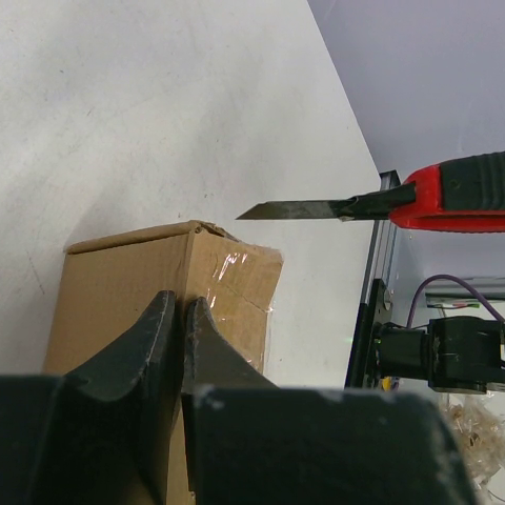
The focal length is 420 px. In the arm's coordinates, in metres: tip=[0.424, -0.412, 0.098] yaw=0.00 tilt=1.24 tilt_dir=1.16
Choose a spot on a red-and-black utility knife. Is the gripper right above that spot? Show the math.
Red-and-black utility knife: at (476, 194)
Going straight down, the gripper lands at: (116, 306)
Gap right in the image: about 0.018 m
Gap up in the image: about 0.028 m
Image right, in the arm's axes = (cos(yaw), sin(yaw)) = (cos(0.00), sin(0.00)) = (1.000, 0.000)
Image up, in the arm's axes = (-sin(yaw), cos(yaw)) = (0.000, 1.000)
Move = gap right * image right + gap up * image up = 0.018 * (1.000, 0.000) + 0.028 * (0.000, 1.000) = (0.018, 0.028) m
Target = tip + move = (0.424, -0.412) + (0.018, 0.028) = (0.442, -0.384) m
Distance to move = sqrt(0.018^2 + 0.028^2) = 0.033 m
Lined up (within 0.02 m)? 0.033 >= 0.02, so no
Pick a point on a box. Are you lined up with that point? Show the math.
Box: at (114, 276)
Going straight down, the gripper lands at: (116, 306)
Gap right in the image: about -0.001 m
Gap up in the image: about 0.013 m
Image right, in the arm's axes = (cos(yaw), sin(yaw)) = (cos(0.00), sin(0.00)) = (1.000, 0.000)
Image up, in the arm's axes = (-sin(yaw), cos(yaw)) = (0.000, 1.000)
Move = gap right * image right + gap up * image up = -0.001 * (1.000, 0.000) + 0.013 * (0.000, 1.000) = (-0.001, 0.013) m
Target = tip + move = (0.424, -0.412) + (-0.001, 0.013) = (0.423, -0.399) m
Distance to move = sqrt((-0.001)^2 + 0.013^2) = 0.013 m
Lined up (within 0.02 m)? 0.013 < 0.02, so yes
